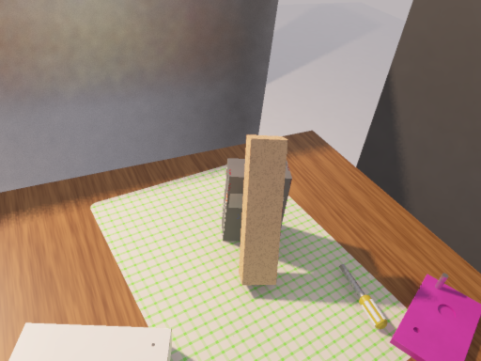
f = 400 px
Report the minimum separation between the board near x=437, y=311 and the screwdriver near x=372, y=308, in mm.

12 millimetres

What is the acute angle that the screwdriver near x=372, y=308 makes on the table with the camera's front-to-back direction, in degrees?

24°

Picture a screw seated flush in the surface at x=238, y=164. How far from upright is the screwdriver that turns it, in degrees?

0°

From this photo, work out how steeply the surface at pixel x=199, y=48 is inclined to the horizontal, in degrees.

90°

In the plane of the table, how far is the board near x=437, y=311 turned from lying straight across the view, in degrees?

51°

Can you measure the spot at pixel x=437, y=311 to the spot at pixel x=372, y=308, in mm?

94 millimetres

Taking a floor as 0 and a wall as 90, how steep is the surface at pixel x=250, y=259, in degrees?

65°

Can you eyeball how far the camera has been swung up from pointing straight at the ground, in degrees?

52°

